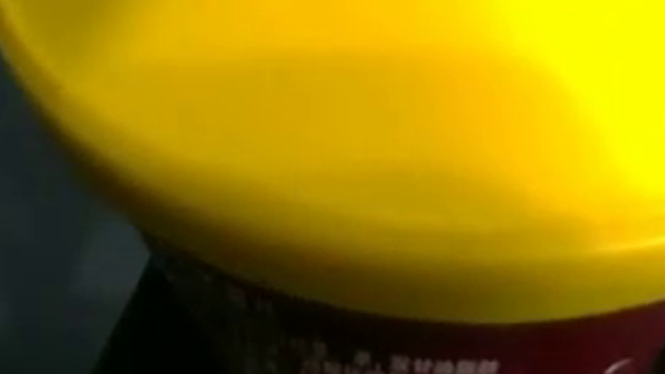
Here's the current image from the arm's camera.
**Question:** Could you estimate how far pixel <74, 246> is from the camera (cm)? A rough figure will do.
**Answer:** Depth: 27cm.

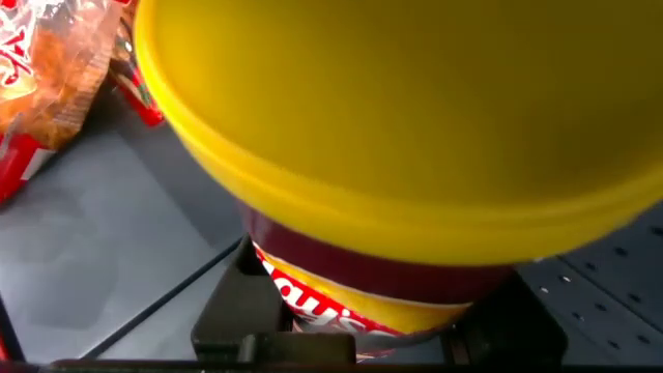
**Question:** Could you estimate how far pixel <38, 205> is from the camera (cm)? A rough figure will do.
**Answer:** Depth: 28cm.

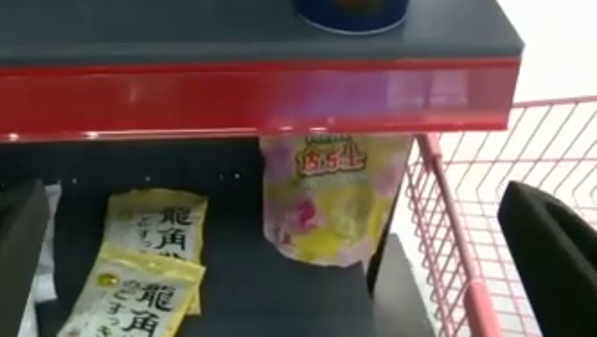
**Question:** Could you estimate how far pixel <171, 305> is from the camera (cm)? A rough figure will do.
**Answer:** Depth: 65cm.

